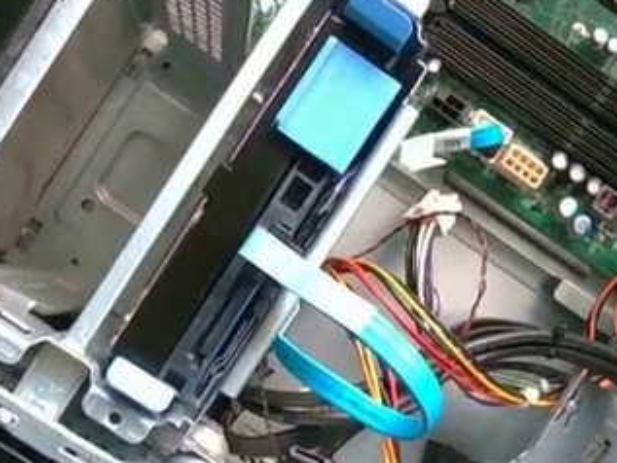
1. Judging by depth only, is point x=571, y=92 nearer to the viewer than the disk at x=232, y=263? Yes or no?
No
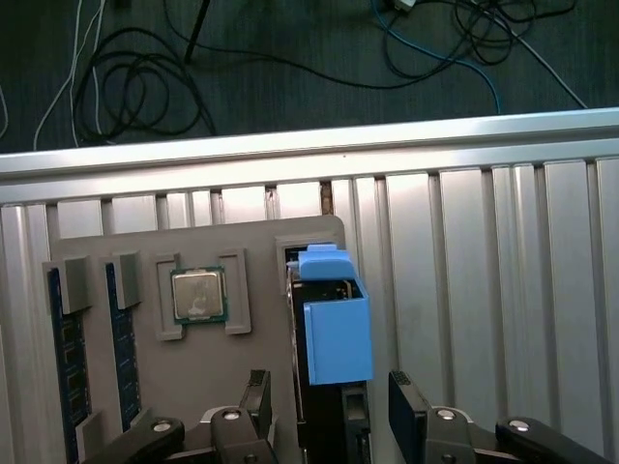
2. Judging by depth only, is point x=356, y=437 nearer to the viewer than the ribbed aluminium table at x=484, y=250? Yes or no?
Yes
